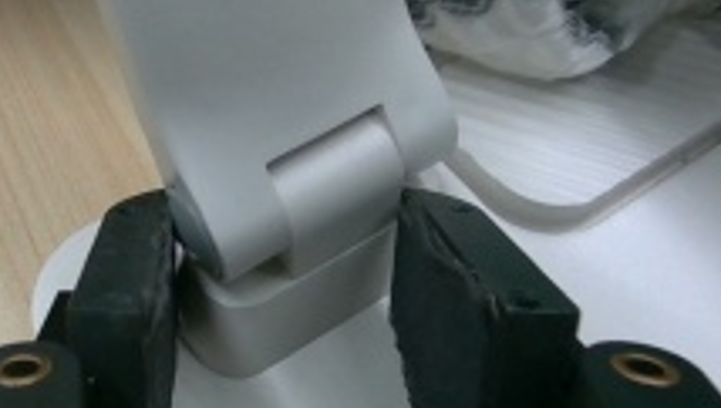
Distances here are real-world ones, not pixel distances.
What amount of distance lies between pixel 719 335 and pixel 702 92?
0.05 meters

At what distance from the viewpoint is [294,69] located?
7.8 centimetres

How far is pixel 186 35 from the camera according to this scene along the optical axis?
7.1 centimetres

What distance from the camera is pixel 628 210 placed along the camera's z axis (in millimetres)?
129

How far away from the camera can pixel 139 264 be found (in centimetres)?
7.5

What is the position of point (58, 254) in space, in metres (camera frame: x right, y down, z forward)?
(-0.057, 0.010, 0.132)

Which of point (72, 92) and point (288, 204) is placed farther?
point (72, 92)

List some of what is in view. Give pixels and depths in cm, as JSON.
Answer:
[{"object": "lamp hinge", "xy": [301, 217], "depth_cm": 8.2}]

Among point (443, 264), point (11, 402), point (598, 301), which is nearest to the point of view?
point (11, 402)

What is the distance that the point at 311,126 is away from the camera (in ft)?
0.27

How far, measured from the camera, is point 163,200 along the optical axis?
9.0 centimetres

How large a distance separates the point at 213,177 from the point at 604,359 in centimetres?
4.1

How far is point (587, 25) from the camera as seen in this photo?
0.14m

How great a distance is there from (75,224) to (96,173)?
13 mm

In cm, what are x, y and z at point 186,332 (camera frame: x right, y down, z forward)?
(-2.3, 1.7, 9.4)

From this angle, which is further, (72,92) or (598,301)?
(72,92)

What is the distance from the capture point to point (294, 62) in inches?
3.05

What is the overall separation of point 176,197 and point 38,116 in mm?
92
